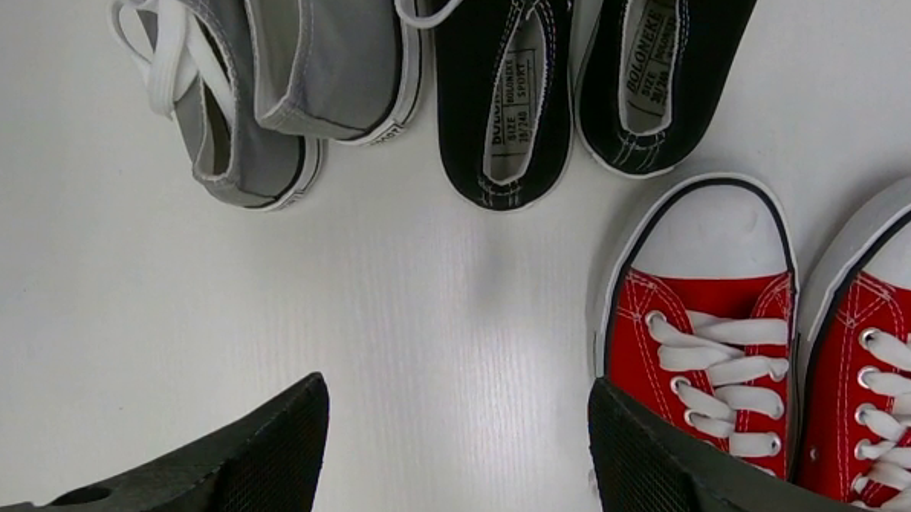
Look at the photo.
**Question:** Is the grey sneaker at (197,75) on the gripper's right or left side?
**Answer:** Should be left.

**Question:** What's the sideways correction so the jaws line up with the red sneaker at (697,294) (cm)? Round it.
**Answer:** 10 centimeters to the right, approximately.

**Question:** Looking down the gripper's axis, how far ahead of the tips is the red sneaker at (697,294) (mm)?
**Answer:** That'd be 95 millimeters.

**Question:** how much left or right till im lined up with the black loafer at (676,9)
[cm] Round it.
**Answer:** It's 9 centimeters to the right.

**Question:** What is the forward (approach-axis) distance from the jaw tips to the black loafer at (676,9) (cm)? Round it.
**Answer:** 16 centimeters in the pointing direction.

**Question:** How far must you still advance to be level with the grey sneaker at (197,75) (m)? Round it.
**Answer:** 0.18 meters in the pointing direction.

